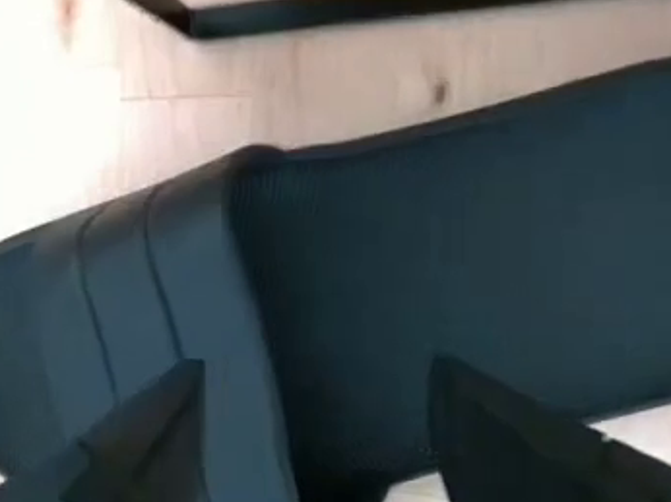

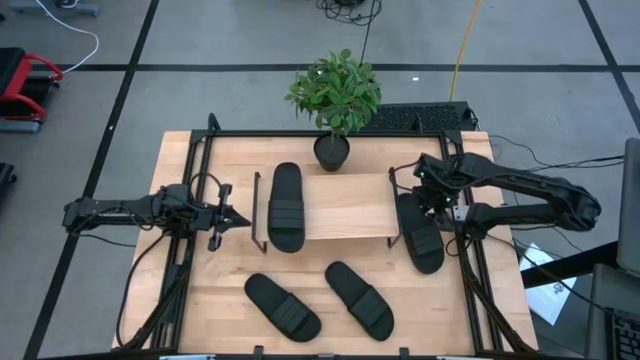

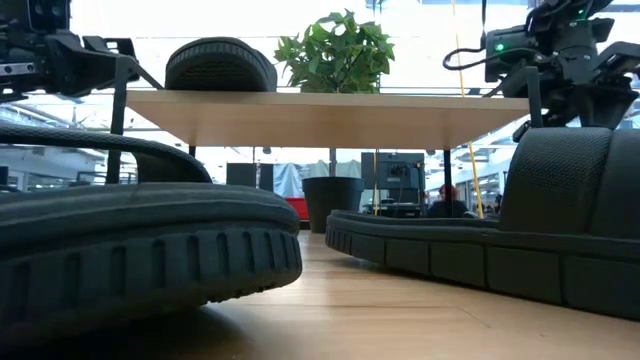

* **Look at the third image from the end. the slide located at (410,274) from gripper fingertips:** 6.5 cm
